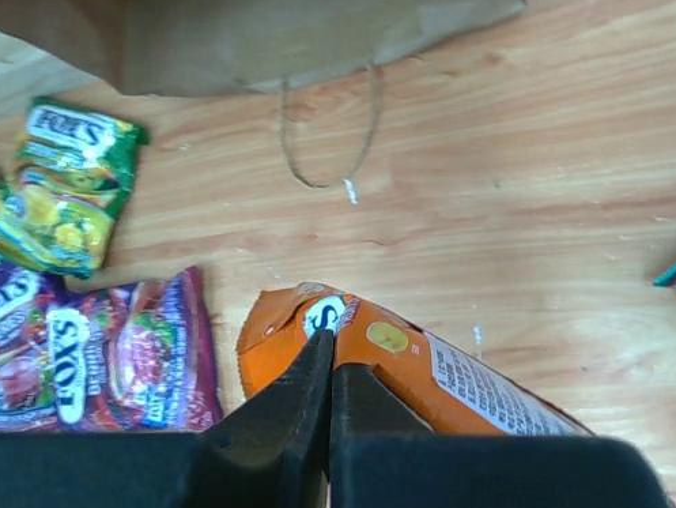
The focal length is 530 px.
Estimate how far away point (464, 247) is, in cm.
37.1
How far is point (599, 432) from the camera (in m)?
0.34
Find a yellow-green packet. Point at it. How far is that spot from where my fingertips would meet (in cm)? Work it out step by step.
Where the fingertips would meet: at (335, 344), depth ≈ 14.9 cm
Yellow-green packet: at (72, 183), depth ≈ 45.5 cm
Forward = object depth - fingertip depth = 45.5 - 14.9 = 30.6 cm
Right of the fingertips ≈ -24.1 cm
Down from the fingertips ≈ -9.9 cm
Straight-line distance = √(forward² + right² + down²) = √(30.6² + (-24.1)² + (-9.9)²) = 40.2 cm
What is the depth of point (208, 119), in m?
0.44
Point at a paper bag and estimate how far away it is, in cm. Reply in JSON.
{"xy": [158, 22], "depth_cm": 44.0}
